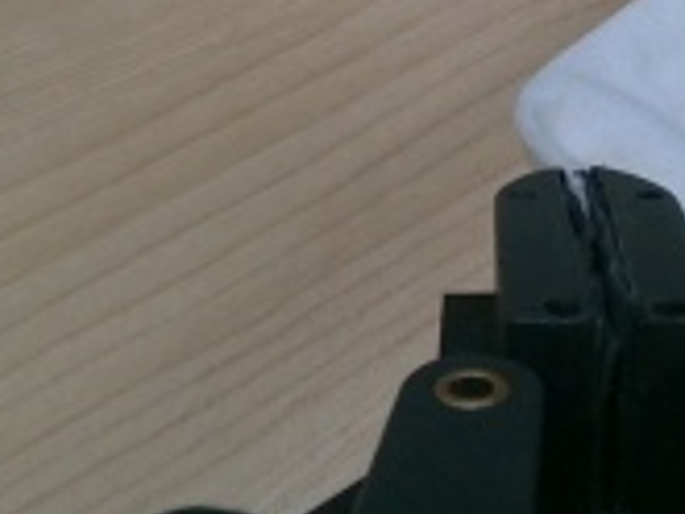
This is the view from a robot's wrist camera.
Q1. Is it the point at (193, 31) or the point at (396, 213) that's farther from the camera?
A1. The point at (193, 31) is further away.

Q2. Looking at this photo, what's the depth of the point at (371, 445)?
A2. 0.157 metres.

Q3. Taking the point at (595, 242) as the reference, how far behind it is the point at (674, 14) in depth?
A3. Approximately 0.056 metres.

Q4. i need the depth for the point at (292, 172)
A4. That's 0.186 metres.

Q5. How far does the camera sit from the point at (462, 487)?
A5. Roughly 0.062 metres from the viewpoint.

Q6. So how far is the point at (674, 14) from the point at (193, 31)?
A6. I'd say 0.110 metres.

